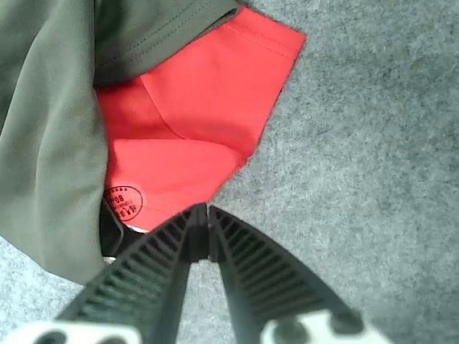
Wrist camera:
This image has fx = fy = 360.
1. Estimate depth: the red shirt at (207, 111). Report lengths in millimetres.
Roughly 238 mm from the viewpoint.
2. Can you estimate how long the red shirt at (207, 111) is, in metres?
It's 0.135 m long.
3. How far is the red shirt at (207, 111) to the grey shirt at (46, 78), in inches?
About 3.7 in apart.
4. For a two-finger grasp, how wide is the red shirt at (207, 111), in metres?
I'd estimate 0.082 m.
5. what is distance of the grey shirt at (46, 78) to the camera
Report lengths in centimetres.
It's about 20.1 cm away.
